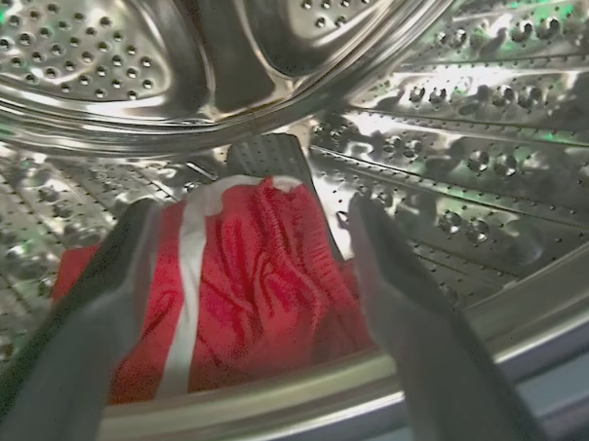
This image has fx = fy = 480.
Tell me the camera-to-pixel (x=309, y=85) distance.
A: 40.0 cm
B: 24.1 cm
A
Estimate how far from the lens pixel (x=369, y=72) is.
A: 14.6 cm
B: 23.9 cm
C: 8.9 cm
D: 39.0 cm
D
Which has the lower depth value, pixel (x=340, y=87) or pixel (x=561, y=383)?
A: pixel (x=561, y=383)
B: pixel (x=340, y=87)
A
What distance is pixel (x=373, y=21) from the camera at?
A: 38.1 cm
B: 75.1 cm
A
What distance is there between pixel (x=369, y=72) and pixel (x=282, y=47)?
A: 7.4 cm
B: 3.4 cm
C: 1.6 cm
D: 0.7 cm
A
